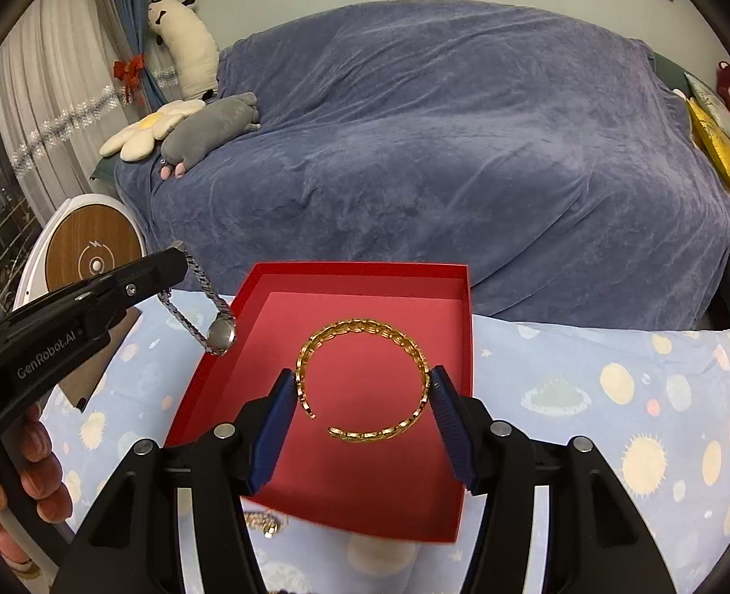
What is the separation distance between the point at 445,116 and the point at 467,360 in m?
0.778

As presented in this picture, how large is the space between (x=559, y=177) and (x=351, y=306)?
1.840 feet

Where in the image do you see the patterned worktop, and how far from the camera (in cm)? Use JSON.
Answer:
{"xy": [599, 416], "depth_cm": 18.9}

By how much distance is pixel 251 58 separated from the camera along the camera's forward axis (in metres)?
0.955

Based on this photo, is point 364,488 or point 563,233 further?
point 563,233

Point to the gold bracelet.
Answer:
[363,378]

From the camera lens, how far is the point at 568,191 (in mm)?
515

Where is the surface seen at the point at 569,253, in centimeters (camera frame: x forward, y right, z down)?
(57.3, 48.8, -10.2)

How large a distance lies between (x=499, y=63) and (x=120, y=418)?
1.261 metres

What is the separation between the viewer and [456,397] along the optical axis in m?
0.094

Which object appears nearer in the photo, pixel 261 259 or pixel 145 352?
pixel 145 352

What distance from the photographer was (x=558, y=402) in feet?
0.686

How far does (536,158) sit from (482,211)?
0.632 ft

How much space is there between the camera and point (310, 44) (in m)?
0.876

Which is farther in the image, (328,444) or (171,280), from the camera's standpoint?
(328,444)

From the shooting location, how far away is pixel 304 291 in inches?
13.71

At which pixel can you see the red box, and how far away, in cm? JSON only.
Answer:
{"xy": [456, 511], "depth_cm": 14.2}

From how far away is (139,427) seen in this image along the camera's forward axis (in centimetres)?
24.8

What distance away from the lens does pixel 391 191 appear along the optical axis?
2.099 ft

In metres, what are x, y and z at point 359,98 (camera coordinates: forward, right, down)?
(0.842, -0.016, -0.678)
